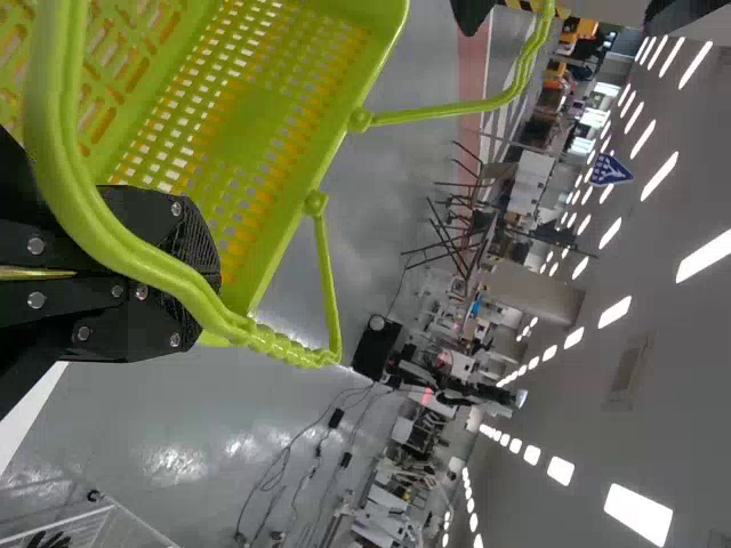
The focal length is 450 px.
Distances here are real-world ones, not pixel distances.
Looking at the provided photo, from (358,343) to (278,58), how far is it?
13.212 ft

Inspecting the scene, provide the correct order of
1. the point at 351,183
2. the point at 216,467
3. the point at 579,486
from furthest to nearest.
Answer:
the point at 579,486
the point at 351,183
the point at 216,467

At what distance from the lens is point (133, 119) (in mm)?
393

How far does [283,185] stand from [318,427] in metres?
4.064

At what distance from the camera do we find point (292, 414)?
3.379 metres

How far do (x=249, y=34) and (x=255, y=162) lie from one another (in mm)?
134

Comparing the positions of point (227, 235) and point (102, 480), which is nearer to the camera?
point (227, 235)

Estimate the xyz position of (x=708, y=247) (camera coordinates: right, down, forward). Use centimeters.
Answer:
(322.2, -23.2, 424.9)

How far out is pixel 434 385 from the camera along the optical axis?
4.277 m

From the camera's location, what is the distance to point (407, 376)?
4.485 m

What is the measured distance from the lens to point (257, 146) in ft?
1.244

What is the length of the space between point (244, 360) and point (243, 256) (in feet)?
7.067

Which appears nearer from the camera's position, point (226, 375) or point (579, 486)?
point (226, 375)

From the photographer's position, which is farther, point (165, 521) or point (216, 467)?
point (216, 467)

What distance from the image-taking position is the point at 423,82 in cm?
363.8

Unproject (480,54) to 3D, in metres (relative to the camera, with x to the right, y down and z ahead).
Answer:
(1.185, -2.357, 4.839)

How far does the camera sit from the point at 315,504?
5.156m

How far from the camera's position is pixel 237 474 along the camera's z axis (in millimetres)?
2817

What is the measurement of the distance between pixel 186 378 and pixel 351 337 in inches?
87.36

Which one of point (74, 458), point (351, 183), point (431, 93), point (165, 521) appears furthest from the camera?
point (431, 93)

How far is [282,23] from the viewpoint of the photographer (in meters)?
0.414

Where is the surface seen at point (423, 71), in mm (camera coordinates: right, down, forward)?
(416, -1591, 3553)

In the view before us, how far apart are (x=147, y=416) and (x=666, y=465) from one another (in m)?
3.738
